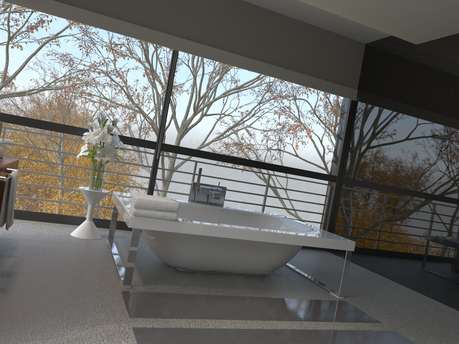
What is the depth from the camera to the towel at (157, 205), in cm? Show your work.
Opposite edges: (130, 203), (178, 210)
Real size parallel to the image plane ≈ 35.4 cm
Apparent size = √((178 - 130)² + (210 - 203)²) = 49 px
Focal length ≈ 400 px
Distance from the camera = focal length × real size / apparent size = 400 × 35.4 / 49 = 289.0 cm
